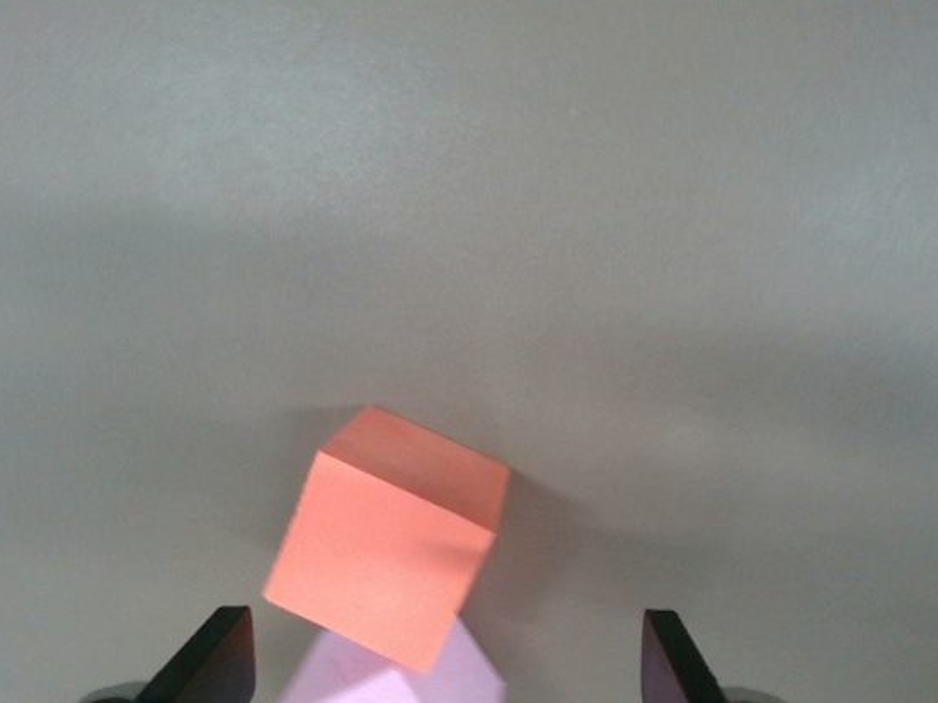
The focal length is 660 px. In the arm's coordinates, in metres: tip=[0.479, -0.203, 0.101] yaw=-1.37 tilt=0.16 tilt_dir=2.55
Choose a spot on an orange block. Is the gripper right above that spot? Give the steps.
Orange block: pixel (394, 526)
Going straight down, the gripper lands at: (473, 561)
Gap right in the picture ≈ -0.025 m
Gap up in the picture ≈ 0.011 m
Picture right, in the arm's axes = (cos(yaw), sin(yaw)) = (cos(-1.37), sin(-1.37)) = (0.199, -0.980)
Picture up, in the arm's axes = (-sin(yaw), cos(yaw)) = (0.980, 0.199)
Move = gap right × picture right + gap up × picture up = -0.025 × (0.199, -0.980) + 0.011 × (0.980, 0.199) = (0.006, 0.027) m
Goal = tip + move = (0.479, -0.203) + (0.006, 0.027) = (0.485, -0.176) m
Distance to move = √(0.006² + 0.027²) = 0.028 m
Lined up (within 0.02 m)? 0.028 ≥ 0.02, so no
